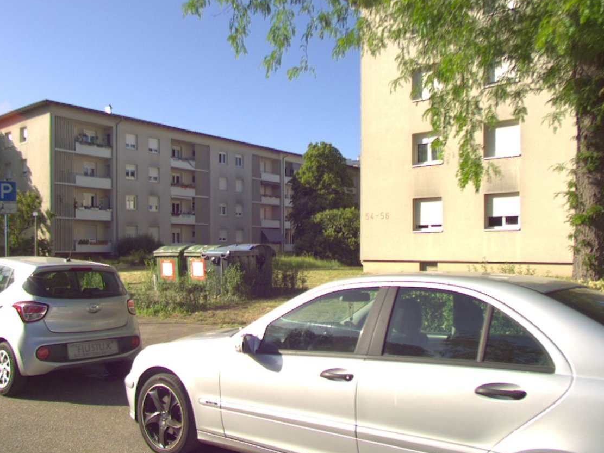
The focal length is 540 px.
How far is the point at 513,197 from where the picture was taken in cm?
2180

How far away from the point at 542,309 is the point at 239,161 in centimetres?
5994

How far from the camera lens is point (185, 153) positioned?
185 feet

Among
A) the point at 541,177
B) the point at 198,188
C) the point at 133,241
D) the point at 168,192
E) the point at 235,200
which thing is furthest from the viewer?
the point at 235,200

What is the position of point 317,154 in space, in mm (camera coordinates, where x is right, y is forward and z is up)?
(1401, 54620, 7007)

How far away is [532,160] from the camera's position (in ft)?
69.7

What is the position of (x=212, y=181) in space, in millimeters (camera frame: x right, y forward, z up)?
(-9612, 57321, 4646)

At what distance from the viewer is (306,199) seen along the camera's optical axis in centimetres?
5394

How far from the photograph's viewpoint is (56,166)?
43166mm

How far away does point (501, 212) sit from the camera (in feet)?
72.2

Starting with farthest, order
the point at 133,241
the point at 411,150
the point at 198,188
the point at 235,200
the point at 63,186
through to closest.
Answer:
the point at 235,200
the point at 198,188
the point at 133,241
the point at 63,186
the point at 411,150

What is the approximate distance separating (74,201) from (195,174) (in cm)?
1371

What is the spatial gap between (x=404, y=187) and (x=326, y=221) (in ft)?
63.2

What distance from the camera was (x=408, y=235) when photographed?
78.9ft

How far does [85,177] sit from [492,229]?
121 ft

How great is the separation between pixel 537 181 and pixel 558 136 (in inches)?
65.4

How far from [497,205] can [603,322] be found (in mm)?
20500

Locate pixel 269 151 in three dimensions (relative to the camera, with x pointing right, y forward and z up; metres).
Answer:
(-3.91, 65.03, 8.67)

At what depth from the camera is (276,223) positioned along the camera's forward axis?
6641cm

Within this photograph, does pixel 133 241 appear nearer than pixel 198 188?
Yes

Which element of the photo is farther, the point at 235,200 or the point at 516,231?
the point at 235,200

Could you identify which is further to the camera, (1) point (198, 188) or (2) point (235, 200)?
(2) point (235, 200)

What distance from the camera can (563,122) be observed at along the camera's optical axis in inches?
816
